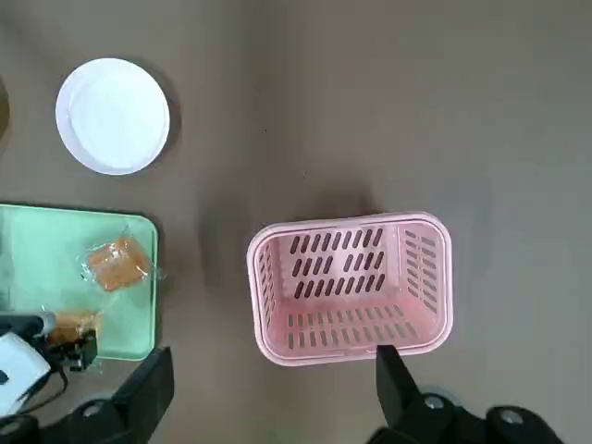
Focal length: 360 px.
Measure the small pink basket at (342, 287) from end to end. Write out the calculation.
True size ≈ 27.6 cm
Endpoints: (251, 298), (451, 279)
Size in pixels = √((451 - 251)² + (298 - 279)²) = 201 px
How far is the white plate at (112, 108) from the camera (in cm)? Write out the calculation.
True size ≈ 18.5 cm
Endpoints: (112, 58), (112, 174)
Size in pixels = 174 - 58 = 116 px
Distance from the camera = focal length × true size / size in pixels = 360 × 18.5 / 116 = 57.4 cm
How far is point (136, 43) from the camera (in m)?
0.579
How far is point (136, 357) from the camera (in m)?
0.651
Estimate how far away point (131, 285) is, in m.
0.633
